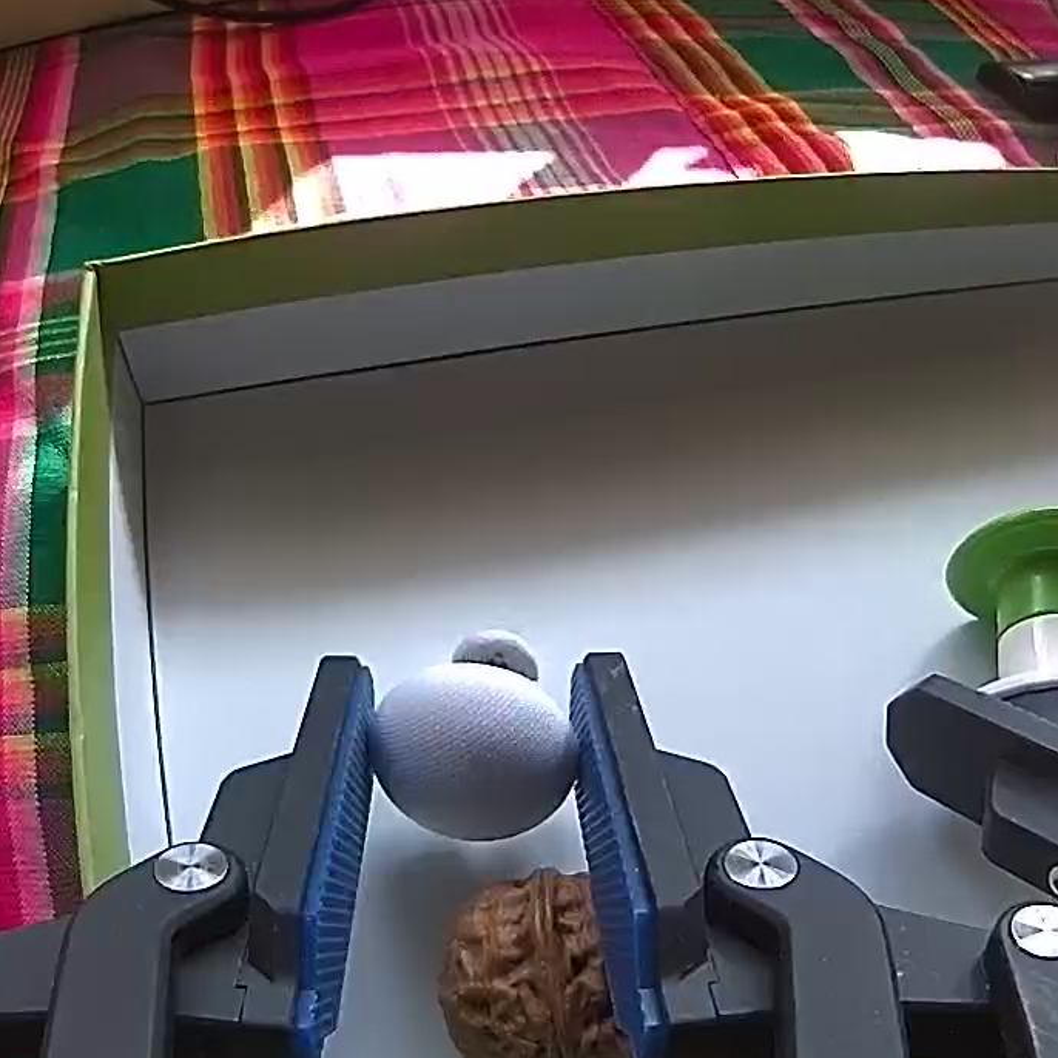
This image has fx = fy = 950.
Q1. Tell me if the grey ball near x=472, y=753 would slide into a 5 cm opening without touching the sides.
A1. Yes

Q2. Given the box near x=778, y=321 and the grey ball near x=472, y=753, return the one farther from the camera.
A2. Probably the box.

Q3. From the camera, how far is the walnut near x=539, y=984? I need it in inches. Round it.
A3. That's 4 in.

